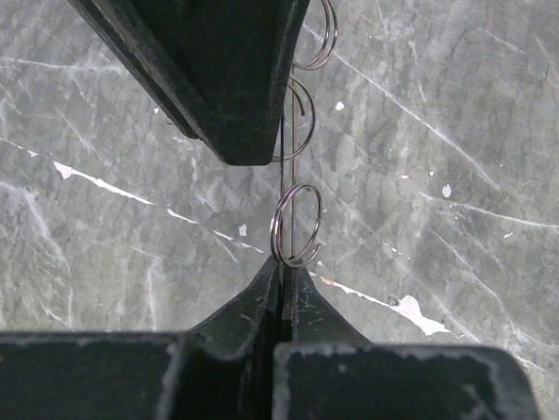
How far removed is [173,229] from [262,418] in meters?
0.26

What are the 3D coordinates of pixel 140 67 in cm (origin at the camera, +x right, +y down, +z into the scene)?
(-3.3, -3.4, 10.1)

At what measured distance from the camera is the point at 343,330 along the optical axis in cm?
8.2

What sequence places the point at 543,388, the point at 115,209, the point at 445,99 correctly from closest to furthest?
1. the point at 543,388
2. the point at 445,99
3. the point at 115,209

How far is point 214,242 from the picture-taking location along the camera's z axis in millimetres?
299

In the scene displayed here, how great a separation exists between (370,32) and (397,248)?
0.16 metres

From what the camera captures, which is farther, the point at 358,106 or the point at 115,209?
the point at 115,209

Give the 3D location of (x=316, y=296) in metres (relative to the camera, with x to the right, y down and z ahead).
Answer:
(0.009, 0.022, 0.101)

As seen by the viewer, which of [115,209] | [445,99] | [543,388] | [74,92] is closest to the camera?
[543,388]

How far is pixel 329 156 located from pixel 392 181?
0.156 feet

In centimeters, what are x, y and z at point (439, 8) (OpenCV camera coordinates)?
(11.3, -14.2, 28.0)

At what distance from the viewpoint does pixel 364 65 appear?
28.9cm

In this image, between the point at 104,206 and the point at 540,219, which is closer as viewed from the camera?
the point at 540,219

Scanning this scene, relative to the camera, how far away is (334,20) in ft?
0.97

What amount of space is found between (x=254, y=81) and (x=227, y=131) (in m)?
0.01

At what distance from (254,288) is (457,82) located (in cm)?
23.2

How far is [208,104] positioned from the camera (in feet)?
0.28

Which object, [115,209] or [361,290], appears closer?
[361,290]

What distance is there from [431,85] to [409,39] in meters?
0.04

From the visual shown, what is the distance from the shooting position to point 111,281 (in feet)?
1.04

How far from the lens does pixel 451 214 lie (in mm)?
259

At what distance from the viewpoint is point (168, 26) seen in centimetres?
7.5

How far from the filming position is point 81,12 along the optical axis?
0.317 feet
